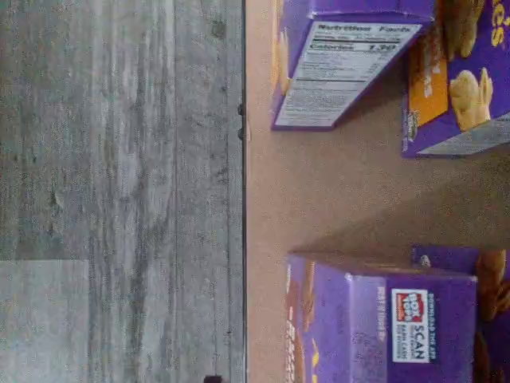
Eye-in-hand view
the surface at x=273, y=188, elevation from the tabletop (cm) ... 0.0
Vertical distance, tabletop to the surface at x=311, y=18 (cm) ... 19.8
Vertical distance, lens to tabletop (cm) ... 37.1
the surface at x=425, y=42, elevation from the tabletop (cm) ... 5.2
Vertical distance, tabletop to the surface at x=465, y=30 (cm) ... 10.8
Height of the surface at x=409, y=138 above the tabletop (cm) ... 1.8
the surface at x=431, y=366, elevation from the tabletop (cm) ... 20.4
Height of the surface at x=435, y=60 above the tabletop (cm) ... 6.7
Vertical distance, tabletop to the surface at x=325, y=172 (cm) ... 0.0
